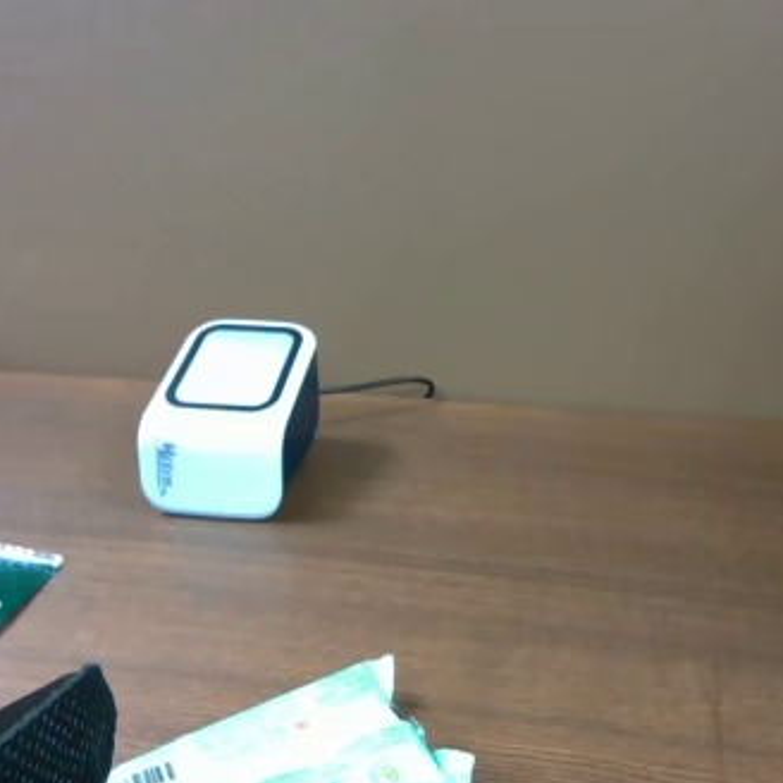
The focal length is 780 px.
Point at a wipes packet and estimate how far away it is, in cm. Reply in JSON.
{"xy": [316, 767], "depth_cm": 26.6}
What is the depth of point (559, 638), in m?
0.38
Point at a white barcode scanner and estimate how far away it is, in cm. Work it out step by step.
Pixel: (232, 414)
Opposite edges: (144, 411), (315, 424)
Apparent size = √((315 − 144)² + (424 − 411)²) = 171 px
Actual size ≈ 10.2 cm
Depth = focal length × actual size ÷ apparent size = 780 × 10.2 ÷ 171 = 46.5 cm
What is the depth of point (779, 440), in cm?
58.1
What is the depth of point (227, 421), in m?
0.45
